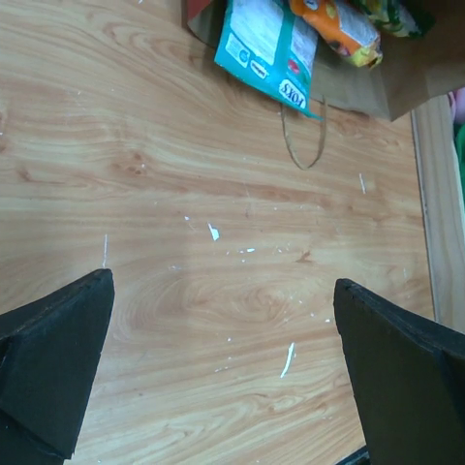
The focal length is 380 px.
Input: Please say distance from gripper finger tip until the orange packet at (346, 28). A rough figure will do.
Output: 34 cm
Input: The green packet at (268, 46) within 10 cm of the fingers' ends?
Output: No
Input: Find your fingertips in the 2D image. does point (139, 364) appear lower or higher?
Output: Lower
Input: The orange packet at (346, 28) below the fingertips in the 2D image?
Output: No
